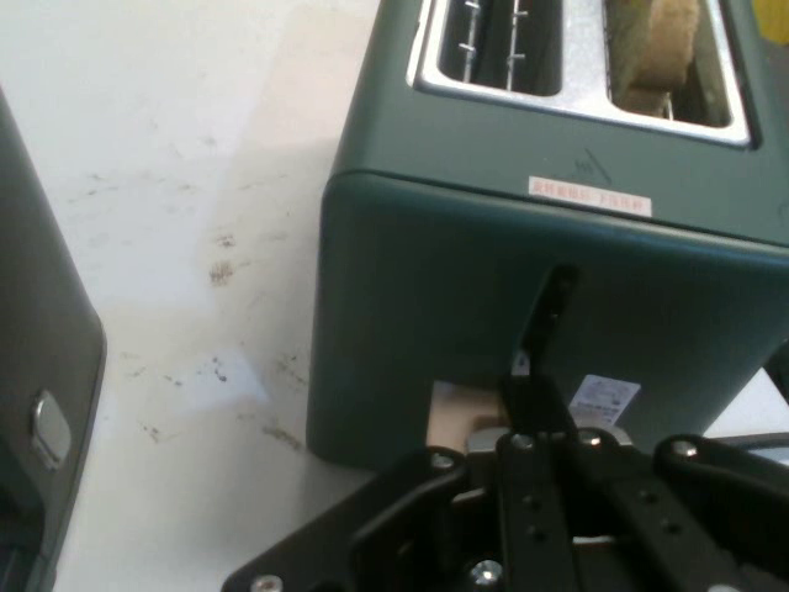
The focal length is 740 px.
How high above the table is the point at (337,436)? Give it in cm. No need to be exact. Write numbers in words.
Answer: three centimetres
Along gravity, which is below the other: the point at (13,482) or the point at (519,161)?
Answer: the point at (13,482)
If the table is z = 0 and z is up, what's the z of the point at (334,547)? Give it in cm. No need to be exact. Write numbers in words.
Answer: seventeen centimetres
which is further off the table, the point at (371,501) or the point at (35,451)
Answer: the point at (371,501)
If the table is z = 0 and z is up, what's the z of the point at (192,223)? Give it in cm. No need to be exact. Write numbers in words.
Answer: zero centimetres
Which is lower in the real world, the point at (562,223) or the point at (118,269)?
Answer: the point at (118,269)
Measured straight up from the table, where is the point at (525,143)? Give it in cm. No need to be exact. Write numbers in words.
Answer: sixteen centimetres
